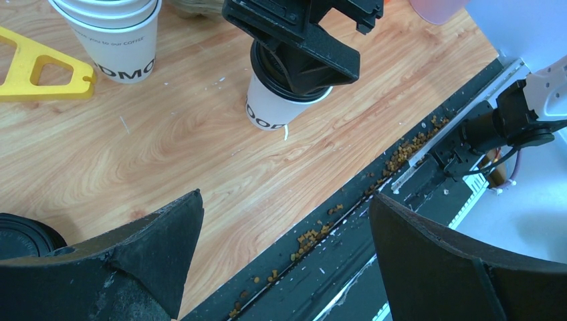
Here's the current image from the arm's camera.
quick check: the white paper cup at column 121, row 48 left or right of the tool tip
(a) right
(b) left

b

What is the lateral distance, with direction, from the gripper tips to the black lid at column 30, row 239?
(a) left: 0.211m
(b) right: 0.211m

a

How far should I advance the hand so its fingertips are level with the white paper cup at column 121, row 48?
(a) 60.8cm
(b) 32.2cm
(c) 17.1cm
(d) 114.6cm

c

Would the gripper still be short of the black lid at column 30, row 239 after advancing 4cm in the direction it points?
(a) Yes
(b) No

b

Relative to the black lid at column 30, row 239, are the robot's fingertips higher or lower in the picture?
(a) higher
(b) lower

a

